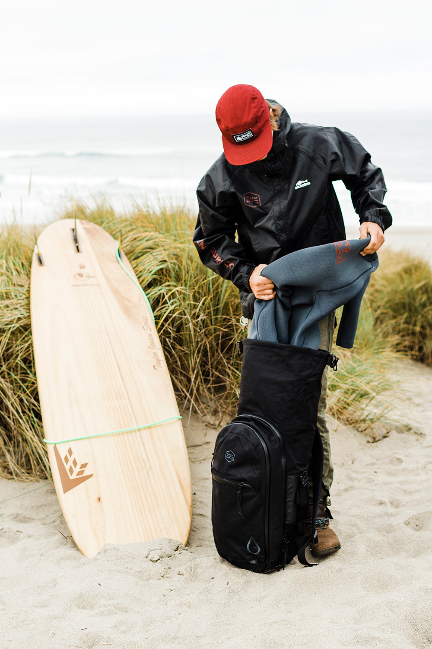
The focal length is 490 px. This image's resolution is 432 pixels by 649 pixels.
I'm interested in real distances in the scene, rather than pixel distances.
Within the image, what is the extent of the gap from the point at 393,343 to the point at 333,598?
3221mm

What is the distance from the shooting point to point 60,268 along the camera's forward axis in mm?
3033

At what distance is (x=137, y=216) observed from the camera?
389cm

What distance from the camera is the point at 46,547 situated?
206 centimetres

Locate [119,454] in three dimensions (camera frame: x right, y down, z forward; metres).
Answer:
(-0.46, 0.61, 2.31)

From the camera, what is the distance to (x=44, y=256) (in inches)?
122

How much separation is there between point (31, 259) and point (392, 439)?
272cm

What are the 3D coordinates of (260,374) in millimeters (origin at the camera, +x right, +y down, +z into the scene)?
(173, 196, 1896)

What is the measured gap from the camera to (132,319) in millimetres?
2861

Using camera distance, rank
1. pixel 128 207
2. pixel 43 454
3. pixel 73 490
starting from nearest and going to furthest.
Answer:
pixel 73 490, pixel 43 454, pixel 128 207

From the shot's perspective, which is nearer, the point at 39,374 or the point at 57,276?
the point at 39,374

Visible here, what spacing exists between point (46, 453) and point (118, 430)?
1.83 ft

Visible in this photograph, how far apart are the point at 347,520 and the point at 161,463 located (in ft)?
3.03

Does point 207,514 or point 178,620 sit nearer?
point 178,620

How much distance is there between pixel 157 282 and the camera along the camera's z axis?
3244 millimetres

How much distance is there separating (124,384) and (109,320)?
445mm

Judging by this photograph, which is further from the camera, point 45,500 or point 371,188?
point 45,500

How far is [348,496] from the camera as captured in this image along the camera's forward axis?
2561 mm

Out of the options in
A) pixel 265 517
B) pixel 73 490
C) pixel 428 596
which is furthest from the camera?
pixel 73 490

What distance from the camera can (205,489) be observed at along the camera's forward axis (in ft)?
8.61

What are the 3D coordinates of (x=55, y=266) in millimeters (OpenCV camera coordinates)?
(-1006, -360, 3039)

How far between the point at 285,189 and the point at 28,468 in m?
2.03

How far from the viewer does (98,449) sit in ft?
7.58
